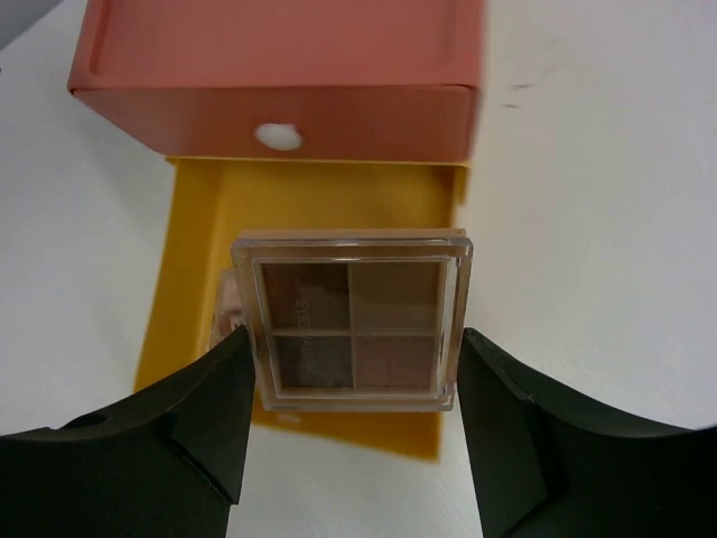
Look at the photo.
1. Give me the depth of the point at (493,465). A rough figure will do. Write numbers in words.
ten centimetres
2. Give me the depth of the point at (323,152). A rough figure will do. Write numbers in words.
twenty-three centimetres
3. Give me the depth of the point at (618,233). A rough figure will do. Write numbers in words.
twenty-eight centimetres
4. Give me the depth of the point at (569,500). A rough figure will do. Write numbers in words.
seven centimetres
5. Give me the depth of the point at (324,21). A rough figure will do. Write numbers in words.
eighteen centimetres
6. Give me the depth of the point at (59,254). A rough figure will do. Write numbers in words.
thirty-five centimetres
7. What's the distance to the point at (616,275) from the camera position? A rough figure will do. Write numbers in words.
twenty-eight centimetres
